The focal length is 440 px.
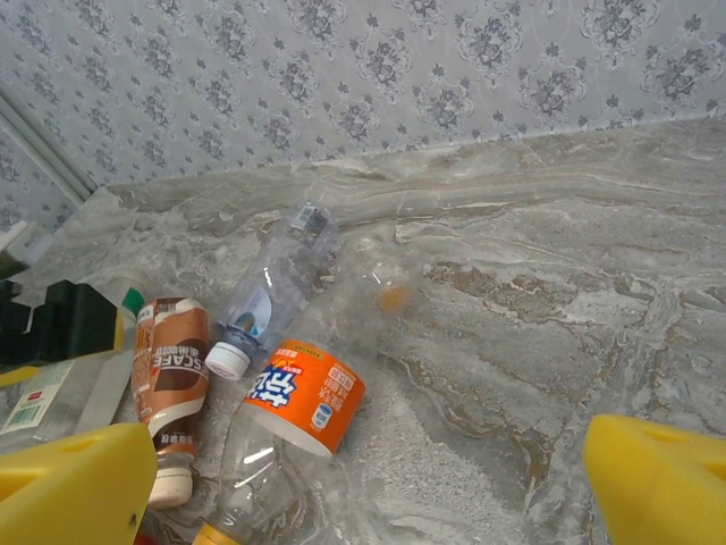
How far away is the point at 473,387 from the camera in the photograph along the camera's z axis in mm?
310

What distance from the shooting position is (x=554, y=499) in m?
0.250

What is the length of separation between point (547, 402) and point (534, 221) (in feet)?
0.572

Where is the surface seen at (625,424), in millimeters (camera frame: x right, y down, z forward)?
(49, 28, 83)

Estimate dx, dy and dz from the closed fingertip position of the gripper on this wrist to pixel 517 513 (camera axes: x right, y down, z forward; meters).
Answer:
(0.087, 0.102, 0.158)

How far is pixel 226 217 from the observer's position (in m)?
0.565

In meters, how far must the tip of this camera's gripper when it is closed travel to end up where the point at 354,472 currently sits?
0.225

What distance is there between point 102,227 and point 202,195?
168 mm

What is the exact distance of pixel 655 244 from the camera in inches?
13.51

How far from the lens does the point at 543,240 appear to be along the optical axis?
38.1 centimetres

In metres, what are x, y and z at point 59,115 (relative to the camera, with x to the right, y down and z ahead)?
(-0.477, -0.247, 0.685)

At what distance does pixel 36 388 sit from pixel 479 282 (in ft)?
1.204

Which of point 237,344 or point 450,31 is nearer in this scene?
point 237,344

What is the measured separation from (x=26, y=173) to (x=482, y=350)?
2.574ft

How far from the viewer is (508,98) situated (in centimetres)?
48.5

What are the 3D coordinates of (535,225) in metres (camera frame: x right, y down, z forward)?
(0.153, -0.043, 0.395)

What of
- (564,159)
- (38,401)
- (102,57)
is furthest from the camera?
(102,57)

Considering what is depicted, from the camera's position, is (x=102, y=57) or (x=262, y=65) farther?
(x=102, y=57)

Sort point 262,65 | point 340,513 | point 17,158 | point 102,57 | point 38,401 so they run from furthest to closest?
point 17,158 > point 102,57 > point 262,65 > point 38,401 > point 340,513

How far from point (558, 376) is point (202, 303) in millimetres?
345

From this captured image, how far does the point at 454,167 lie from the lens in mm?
489

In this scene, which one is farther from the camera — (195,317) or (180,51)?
(180,51)

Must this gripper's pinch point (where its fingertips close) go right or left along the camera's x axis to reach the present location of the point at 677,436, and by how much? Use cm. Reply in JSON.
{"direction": "right", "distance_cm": 5.5}

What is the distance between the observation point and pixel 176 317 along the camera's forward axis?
1.223 feet

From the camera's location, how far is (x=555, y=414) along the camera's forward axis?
0.922 ft

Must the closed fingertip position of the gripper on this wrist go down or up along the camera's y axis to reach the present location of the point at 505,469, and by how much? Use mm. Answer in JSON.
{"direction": "down", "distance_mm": 84}

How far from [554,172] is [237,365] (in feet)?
1.135
